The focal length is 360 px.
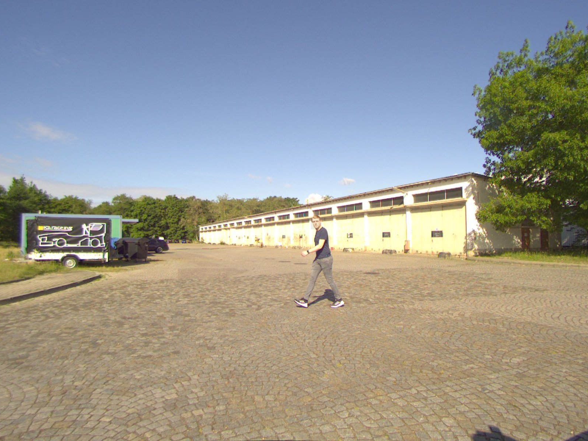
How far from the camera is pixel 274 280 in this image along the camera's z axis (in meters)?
11.5

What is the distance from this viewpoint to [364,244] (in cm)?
3666

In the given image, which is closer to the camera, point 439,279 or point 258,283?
point 258,283

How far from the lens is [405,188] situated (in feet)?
103

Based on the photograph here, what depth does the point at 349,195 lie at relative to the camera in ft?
128

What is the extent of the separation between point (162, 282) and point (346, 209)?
97.0 ft

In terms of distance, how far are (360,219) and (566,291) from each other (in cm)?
2816

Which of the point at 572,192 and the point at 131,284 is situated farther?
the point at 572,192

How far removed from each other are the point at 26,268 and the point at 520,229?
30.8m

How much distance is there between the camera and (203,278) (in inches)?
495

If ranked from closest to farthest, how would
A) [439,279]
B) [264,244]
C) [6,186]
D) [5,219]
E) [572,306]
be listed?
1. [572,306]
2. [439,279]
3. [264,244]
4. [5,219]
5. [6,186]

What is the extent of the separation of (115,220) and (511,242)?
29.1 m

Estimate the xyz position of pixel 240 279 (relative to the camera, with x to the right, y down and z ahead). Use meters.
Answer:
(-1.81, 1.89, 12.03)

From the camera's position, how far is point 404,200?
3167cm

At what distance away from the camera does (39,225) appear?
1603 cm

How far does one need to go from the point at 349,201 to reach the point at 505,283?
93.7ft

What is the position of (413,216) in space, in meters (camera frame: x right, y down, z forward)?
(10.02, -0.30, 30.71)

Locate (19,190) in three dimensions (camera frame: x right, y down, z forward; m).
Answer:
(-58.68, -6.24, 75.17)

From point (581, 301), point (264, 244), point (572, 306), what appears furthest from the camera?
point (264, 244)

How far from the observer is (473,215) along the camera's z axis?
23658 millimetres

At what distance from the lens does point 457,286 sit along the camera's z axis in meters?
10.5

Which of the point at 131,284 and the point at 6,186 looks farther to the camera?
the point at 6,186

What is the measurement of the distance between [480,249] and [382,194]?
10.4 m
